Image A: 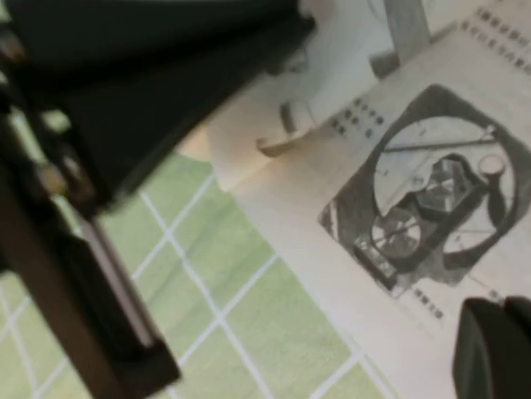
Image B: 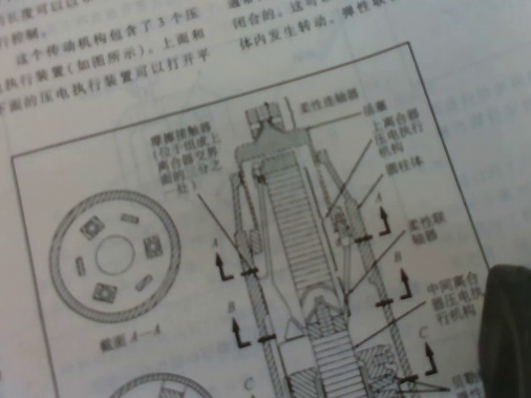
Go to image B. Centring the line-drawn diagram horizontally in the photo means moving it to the right.
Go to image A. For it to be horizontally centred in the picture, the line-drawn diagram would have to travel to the left.
